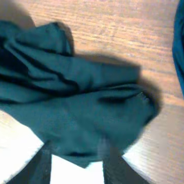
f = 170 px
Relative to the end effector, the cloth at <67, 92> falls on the left.
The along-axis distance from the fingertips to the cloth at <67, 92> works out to 0.207 meters.
